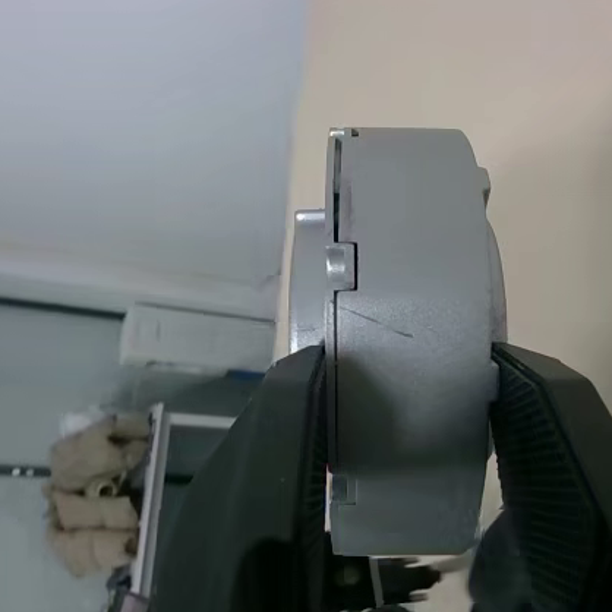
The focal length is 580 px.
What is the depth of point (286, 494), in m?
0.061
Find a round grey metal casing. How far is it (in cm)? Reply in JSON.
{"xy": [397, 277], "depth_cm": 9.0}
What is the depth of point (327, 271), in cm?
9.1
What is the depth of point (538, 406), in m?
0.074
